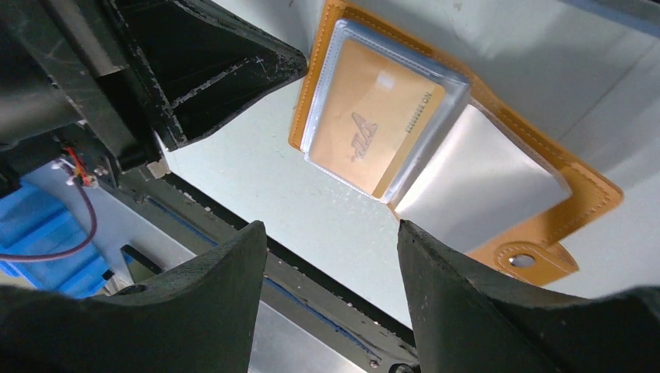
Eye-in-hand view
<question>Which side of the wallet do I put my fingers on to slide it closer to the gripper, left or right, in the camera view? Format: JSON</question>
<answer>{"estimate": "right"}</answer>
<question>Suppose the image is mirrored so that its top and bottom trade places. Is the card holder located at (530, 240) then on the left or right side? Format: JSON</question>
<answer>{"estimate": "right"}</answer>
